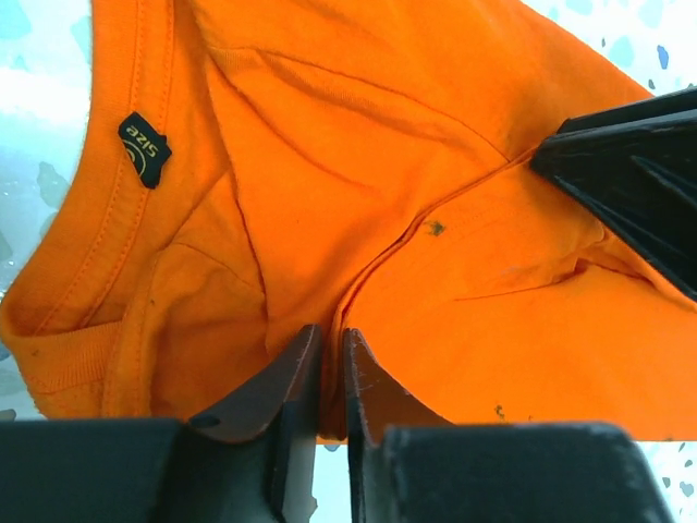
Point to a black size label, then give the depth in inches. Answer: (145, 148), 5 inches
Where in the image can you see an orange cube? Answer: not found
At which pixel can you see the orange t-shirt, and how far away, in inches? Answer: (359, 163), 6 inches
